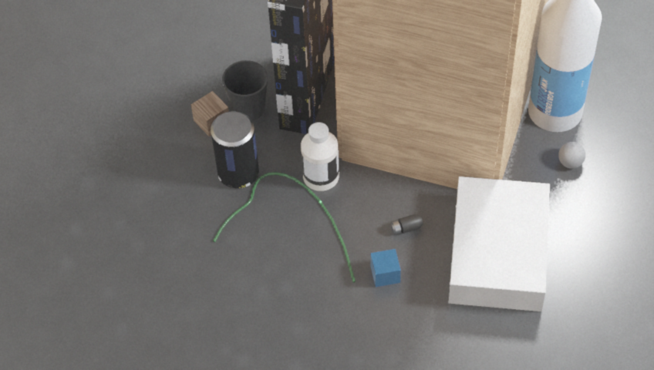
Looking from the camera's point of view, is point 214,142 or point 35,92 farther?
point 35,92

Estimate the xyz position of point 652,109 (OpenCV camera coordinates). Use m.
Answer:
(0.528, -0.122, 2.321)

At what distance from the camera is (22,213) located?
224.1 cm

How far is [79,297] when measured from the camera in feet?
7.066

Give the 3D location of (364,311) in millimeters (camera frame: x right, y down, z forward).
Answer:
(56, 187, 2127)

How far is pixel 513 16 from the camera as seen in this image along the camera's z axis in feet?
6.167

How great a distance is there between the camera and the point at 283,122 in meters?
2.302

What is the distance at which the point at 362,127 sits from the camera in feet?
7.191

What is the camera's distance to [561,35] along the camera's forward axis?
2.111m

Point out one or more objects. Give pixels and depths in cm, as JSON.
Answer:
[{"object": "block", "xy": [207, 111], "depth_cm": 229.0}, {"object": "cup", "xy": [246, 87], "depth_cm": 233.9}]

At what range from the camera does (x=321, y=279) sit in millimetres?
2160

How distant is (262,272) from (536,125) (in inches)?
20.15

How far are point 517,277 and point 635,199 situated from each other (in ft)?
0.882

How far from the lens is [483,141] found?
2122mm

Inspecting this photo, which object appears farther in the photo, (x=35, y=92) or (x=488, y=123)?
(x=35, y=92)

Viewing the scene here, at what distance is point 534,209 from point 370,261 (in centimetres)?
25.9

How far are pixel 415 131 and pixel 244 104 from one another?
296 millimetres
